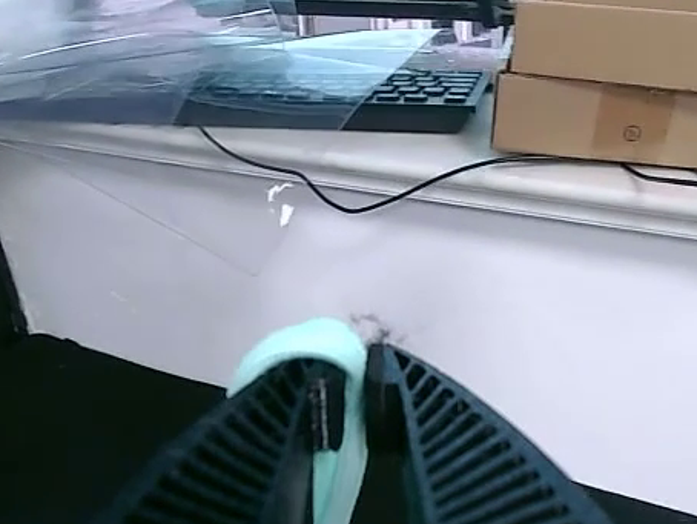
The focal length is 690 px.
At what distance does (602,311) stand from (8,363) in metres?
0.613

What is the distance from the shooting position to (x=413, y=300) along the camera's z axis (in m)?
0.518

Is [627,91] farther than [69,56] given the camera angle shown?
No

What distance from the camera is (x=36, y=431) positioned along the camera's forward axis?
2.173 ft

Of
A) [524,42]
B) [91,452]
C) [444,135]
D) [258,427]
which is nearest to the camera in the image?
[258,427]

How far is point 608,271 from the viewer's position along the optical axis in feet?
1.417

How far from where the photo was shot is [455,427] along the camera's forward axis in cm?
10.6

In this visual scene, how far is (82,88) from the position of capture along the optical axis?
54.1cm

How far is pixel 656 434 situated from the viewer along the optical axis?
1.581 ft

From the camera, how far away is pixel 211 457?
0.103m

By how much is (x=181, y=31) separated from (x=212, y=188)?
5.36 inches

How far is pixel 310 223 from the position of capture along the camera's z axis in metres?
0.523

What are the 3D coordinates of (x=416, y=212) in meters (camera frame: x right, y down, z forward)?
(0.047, -0.034, 0.469)

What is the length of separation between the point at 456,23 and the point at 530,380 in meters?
0.436

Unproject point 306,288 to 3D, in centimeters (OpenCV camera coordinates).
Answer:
(-3.4, 2.1, 56.5)

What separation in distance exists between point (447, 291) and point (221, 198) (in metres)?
0.192

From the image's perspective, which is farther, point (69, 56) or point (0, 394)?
point (0, 394)

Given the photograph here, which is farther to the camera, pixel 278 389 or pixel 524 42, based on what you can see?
pixel 524 42

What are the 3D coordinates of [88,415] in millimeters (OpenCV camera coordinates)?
(-244, 144, 678)

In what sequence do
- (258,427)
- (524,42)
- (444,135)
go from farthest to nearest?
1. (444,135)
2. (524,42)
3. (258,427)

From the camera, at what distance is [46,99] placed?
54.4 cm

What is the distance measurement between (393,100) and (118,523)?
0.416 metres
